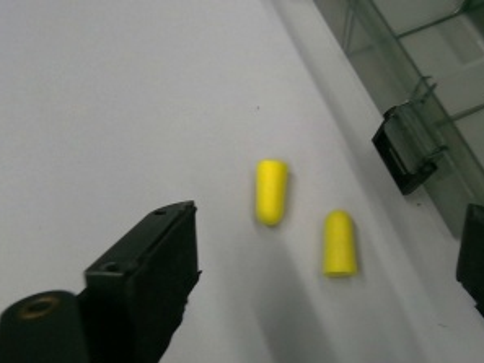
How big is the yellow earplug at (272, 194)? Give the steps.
Actual size ≈ 2.5 cm
Endpoints: (272, 160), (272, 225)
Size in the image = 225 - 160 = 65 px
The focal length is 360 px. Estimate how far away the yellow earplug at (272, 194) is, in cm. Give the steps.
Distance from the camera = focal length * actual size / size in the image = 360 * 2.5 / 65 = 13.8 cm
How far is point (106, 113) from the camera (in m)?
0.159
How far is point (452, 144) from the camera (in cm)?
10.9
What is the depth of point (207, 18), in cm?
17.4
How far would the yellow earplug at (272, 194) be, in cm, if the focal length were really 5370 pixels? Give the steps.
Distance from the camera = focal length * actual size / size in the image = 5370 * 2.5 / 65 = 206.5 cm
